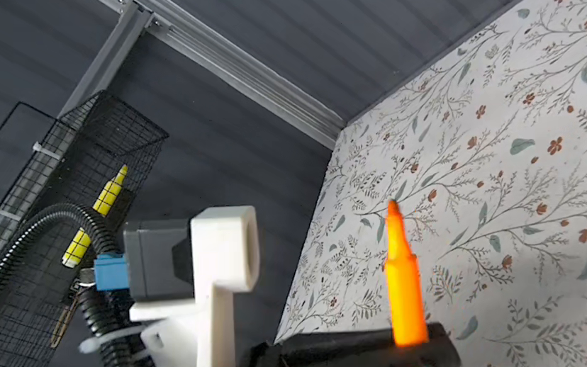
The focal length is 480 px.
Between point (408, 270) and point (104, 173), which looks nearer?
point (408, 270)

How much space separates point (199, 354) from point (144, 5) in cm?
76.3

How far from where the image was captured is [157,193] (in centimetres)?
80.9

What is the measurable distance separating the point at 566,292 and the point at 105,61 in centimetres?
72.5

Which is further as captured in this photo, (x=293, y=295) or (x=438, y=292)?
(x=293, y=295)

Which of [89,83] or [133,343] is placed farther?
[89,83]

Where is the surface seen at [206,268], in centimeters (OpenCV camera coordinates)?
(-3.1, 3.2, 20.1)

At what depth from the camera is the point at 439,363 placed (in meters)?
0.204

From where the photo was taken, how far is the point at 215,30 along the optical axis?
0.896 m

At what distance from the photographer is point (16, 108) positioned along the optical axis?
763 mm

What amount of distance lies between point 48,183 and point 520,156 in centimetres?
60.8

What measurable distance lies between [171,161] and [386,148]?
34.2 centimetres

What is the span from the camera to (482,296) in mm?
394

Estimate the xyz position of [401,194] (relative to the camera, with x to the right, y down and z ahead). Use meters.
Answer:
(0.142, 0.014, 0.609)

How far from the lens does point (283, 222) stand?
0.875 metres

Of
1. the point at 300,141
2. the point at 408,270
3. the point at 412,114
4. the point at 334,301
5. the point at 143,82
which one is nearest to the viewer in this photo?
the point at 408,270

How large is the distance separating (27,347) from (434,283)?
0.511 meters

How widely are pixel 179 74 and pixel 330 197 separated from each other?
312mm

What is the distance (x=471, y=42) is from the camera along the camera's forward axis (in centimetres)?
62.0

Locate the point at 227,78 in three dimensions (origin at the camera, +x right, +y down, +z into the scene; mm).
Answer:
(-101, -170, 909)

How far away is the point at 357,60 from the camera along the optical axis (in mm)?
821

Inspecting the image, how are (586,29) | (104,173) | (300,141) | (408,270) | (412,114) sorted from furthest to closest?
1. (300,141)
2. (104,173)
3. (412,114)
4. (586,29)
5. (408,270)

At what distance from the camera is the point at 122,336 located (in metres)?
0.208
